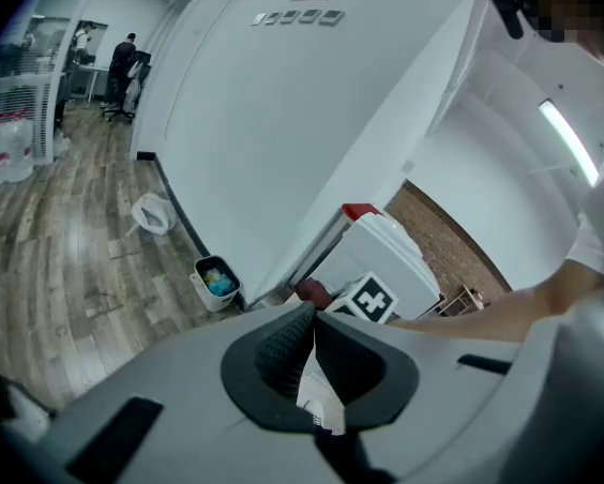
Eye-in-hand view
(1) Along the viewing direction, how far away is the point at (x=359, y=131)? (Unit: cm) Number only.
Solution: 40.1
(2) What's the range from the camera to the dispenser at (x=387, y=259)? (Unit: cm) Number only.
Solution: 33.1
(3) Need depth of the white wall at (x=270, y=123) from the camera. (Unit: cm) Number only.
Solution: 54.3
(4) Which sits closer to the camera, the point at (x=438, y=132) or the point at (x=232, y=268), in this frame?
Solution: point at (x=232, y=268)
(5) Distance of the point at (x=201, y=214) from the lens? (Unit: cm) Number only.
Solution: 91.5
